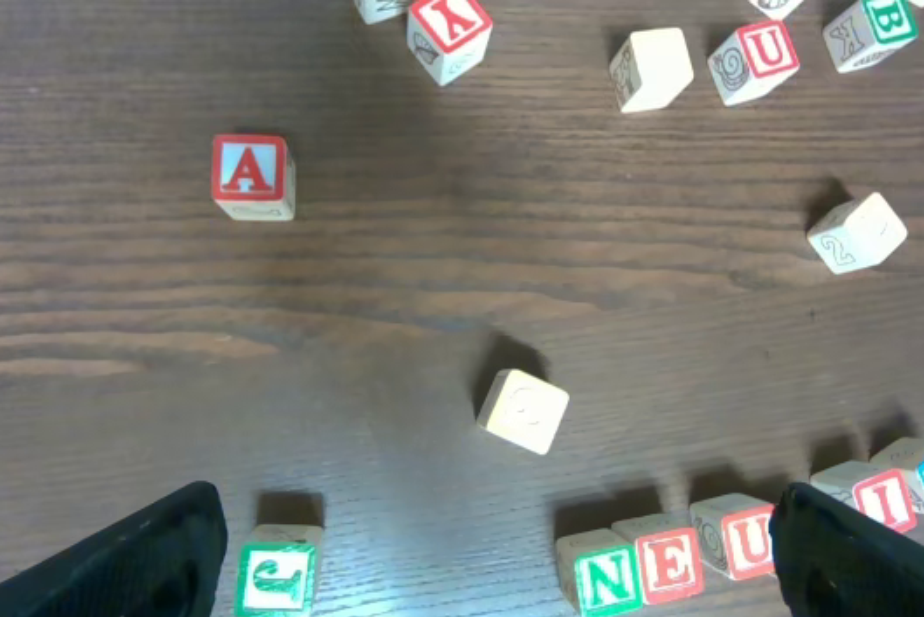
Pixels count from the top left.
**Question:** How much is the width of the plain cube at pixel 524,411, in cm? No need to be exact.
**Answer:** 4cm

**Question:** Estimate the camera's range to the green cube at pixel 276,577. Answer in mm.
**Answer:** 230mm

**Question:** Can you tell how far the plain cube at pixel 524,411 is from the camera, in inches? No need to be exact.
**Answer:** 10in

